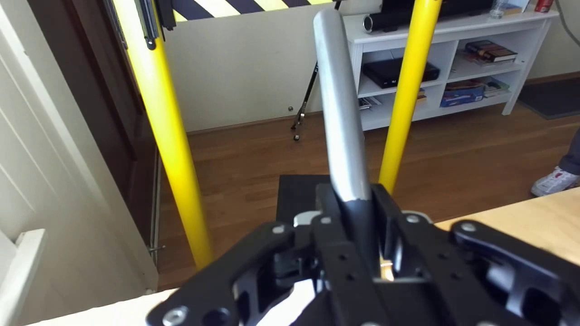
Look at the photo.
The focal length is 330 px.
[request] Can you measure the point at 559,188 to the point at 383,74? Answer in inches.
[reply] about 39 inches
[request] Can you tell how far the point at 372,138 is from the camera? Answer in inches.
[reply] about 78 inches
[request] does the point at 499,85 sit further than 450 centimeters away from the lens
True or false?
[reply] false
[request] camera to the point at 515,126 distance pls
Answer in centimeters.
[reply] about 204 centimeters
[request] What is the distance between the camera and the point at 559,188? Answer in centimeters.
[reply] about 154 centimeters
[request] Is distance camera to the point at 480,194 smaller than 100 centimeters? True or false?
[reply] false
